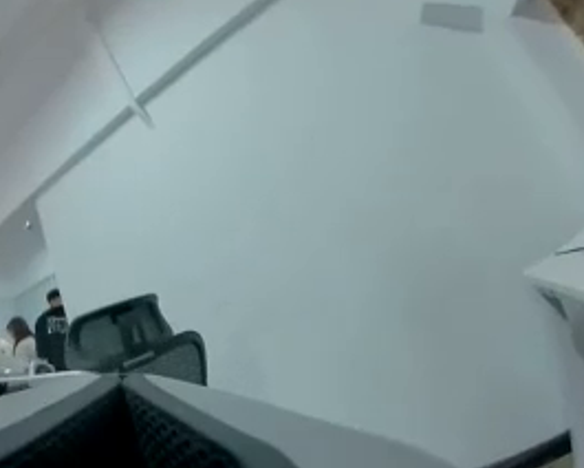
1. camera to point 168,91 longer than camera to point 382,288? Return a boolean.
true
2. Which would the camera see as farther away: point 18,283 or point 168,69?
point 18,283
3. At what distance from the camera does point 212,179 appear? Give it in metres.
1.44
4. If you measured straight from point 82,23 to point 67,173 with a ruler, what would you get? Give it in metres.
1.00
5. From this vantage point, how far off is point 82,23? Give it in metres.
1.58
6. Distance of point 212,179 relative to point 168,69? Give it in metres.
0.61
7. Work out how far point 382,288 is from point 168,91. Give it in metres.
1.28
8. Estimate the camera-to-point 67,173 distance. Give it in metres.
1.64
